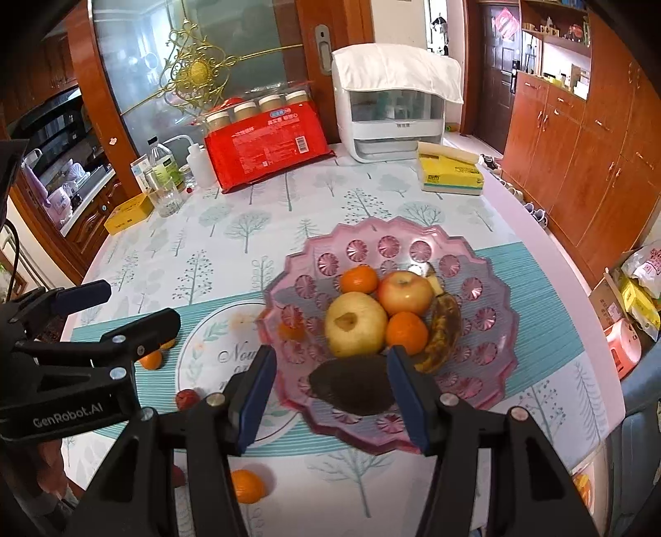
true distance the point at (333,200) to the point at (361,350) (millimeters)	333
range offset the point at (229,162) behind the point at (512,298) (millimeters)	202
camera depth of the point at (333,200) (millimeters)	479
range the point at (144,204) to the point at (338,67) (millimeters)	623
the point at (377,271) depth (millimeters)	331
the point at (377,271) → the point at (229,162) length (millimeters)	433
